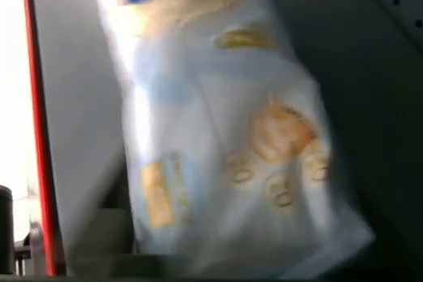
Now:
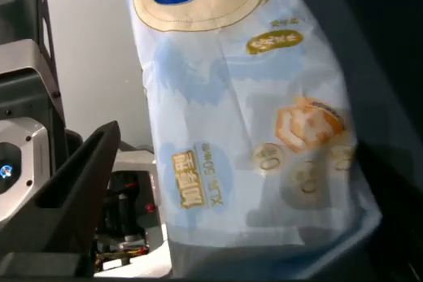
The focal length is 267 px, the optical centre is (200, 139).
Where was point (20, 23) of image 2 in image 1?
out of view
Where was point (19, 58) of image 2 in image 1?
out of view
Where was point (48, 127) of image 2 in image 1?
out of view
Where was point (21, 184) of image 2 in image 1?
out of view
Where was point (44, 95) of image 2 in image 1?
out of view
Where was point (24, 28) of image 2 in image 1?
out of view
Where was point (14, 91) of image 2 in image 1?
out of view
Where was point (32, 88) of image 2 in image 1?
out of view
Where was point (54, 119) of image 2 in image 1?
out of view
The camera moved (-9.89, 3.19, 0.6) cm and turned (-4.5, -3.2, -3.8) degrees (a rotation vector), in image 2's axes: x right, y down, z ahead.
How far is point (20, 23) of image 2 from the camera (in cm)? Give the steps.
In image 1: out of view, so can't triangulate
Estimated depth ≈ 37.8 cm
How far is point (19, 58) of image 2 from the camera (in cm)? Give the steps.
In image 1: out of view, so can't triangulate
Estimated depth ≈ 34.1 cm
